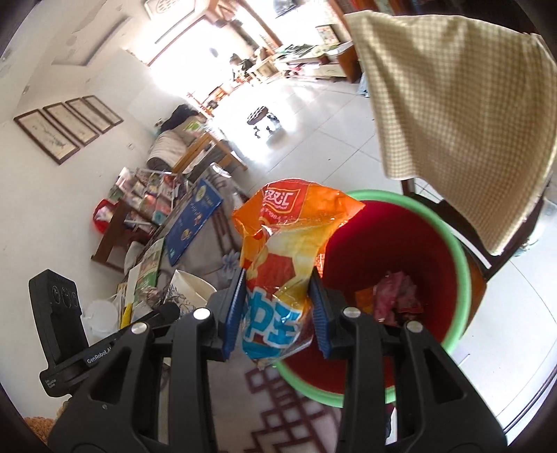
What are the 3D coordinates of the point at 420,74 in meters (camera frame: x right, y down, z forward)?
(0.232, -0.232, 0.227)

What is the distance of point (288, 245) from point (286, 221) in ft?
0.069

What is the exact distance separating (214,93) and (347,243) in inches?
227.20

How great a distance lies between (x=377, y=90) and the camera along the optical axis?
0.328 m

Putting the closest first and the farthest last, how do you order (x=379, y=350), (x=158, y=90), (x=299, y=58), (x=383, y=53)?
(x=379, y=350), (x=383, y=53), (x=299, y=58), (x=158, y=90)

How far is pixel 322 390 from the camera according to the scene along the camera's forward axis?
153 mm

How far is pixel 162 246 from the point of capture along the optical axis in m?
0.681

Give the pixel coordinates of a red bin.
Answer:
(400, 244)

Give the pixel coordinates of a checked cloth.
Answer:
(452, 122)

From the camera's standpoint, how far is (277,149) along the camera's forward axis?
2057mm

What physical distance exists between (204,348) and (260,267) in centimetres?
5.3

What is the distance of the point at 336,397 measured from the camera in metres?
0.139

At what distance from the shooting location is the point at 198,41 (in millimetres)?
3360

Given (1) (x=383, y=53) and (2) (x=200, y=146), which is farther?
(2) (x=200, y=146)

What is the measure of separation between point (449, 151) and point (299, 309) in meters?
0.380

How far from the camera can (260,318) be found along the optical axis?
3.96 inches

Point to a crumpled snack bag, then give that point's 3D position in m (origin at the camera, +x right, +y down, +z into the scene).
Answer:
(282,251), at (0.003, 0.017, 0.109)

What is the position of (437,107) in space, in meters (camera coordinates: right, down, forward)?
(0.268, -0.186, 0.248)

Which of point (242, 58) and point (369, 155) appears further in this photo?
point (242, 58)

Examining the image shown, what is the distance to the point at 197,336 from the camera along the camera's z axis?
64mm
